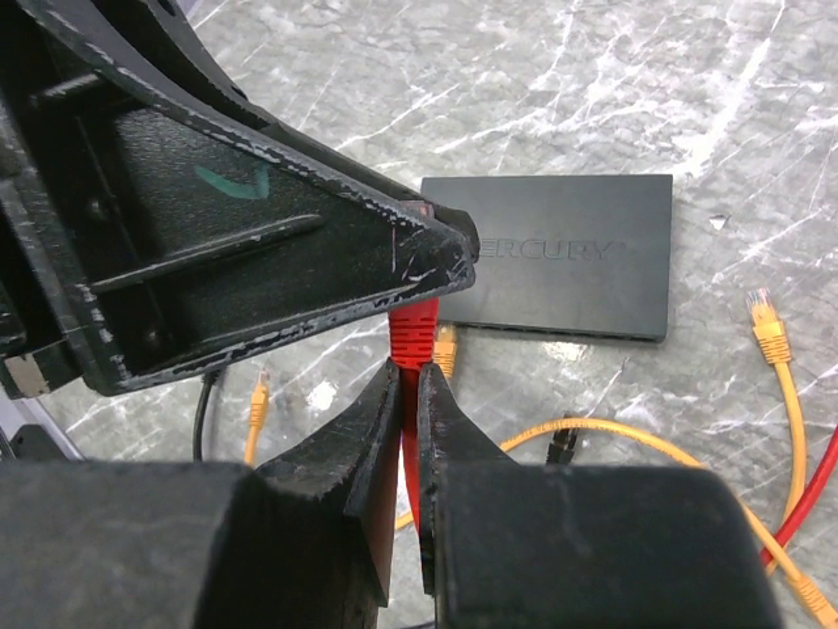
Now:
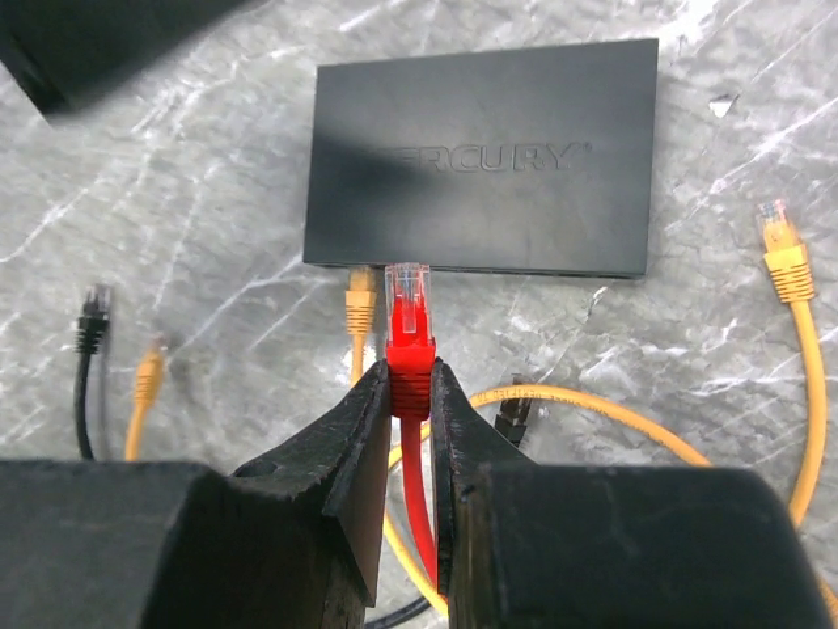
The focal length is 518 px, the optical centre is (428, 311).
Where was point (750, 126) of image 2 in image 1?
[740, 237]
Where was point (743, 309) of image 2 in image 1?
[739, 368]
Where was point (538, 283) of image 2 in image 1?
[583, 344]
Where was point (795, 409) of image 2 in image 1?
[782, 446]
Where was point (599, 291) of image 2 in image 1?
[630, 351]
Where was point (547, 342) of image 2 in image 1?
[590, 389]
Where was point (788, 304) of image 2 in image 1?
[773, 365]
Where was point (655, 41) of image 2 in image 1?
[669, 175]
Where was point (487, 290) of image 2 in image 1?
[543, 347]
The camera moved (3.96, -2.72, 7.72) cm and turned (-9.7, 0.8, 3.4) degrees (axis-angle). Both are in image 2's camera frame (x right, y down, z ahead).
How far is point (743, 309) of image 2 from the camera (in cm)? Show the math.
Match in image 1: (739, 368)
Lens distortion: small
Without the rotation = (739, 368) rotated by (9.7, -0.8, -3.4) degrees = (729, 262)
Disparity in y = 262 − 309 = -47 px
Pixels from centre = 262 − 311 = -49 px
Depth = (focal length × move down − pixels from centre × move ahead) ÷ disparity = (518 × (-2.72) − (-49) × 7.72) ÷ (-47) = (-1408.96 − (-378.28)) ÷ (-47) = -1030.68 ÷ (-47) = 21.9 cm
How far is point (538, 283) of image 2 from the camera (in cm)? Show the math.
Match in image 1: (583, 344)
Lens distortion: small
Without the rotation = (583, 344) rotated by (9.7, -0.8, -3.4) degrees = (575, 247)
Disparity in x = 575 − 538 = 37 px
Pixels from centre = 575 − 428 = 147 px
Depth = (focal length × move right − pixels from centre × move ahead) ÷ disparity = (518 × 3.96 − 147 × 7.72) ÷ 37 = (2051.28 − 1134.84) ÷ 37 = 916.44 ÷ 37 = 24.8 cm
